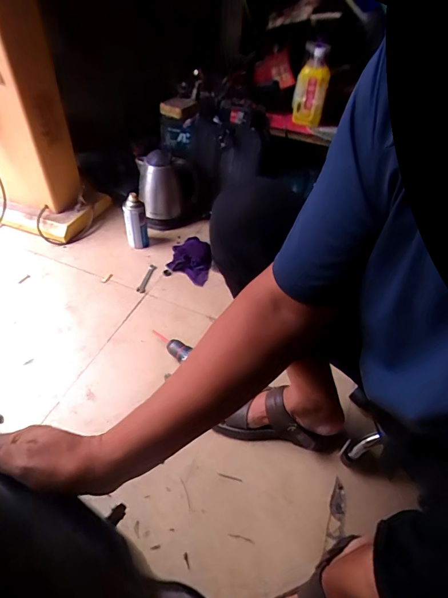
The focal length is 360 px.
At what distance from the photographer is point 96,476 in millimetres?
334

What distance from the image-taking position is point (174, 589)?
1.149 ft

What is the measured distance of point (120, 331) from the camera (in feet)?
3.028

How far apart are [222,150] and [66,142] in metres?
0.538

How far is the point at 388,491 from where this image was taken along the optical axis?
71.2 cm

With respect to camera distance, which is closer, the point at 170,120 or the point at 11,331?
the point at 11,331

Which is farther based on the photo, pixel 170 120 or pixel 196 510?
pixel 170 120

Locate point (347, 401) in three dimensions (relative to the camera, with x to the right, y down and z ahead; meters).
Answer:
(0.284, 0.235, 0.823)

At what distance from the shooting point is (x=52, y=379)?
2.665 feet

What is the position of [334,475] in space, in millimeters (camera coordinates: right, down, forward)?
(220, 352, 710)

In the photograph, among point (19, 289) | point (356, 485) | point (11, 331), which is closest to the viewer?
point (356, 485)

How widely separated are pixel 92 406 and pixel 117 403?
0.174ft

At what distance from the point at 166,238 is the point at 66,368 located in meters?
0.560

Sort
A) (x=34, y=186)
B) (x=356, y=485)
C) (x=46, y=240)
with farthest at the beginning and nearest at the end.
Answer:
(x=34, y=186)
(x=46, y=240)
(x=356, y=485)

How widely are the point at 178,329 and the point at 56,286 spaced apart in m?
0.378

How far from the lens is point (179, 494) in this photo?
0.668 meters

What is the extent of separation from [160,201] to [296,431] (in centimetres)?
85.5

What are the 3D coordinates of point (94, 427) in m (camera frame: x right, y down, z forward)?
(-0.273, 0.271, 0.749)

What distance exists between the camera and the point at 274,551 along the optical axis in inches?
24.66

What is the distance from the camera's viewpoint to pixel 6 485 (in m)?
0.321

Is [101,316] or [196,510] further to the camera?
[101,316]

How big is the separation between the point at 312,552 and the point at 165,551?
0.258 m

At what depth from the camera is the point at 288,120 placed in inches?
49.72
